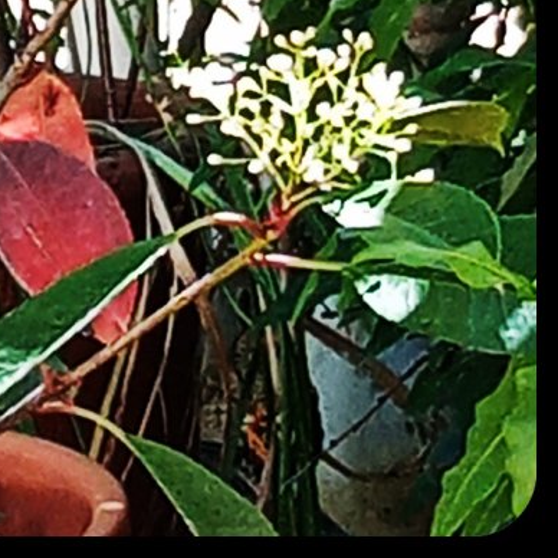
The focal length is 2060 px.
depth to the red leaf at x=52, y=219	69.5 cm
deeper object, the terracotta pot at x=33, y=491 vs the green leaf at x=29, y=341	the terracotta pot
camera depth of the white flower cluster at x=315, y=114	71.0 cm
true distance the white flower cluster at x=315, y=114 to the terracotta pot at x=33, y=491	19.7 cm
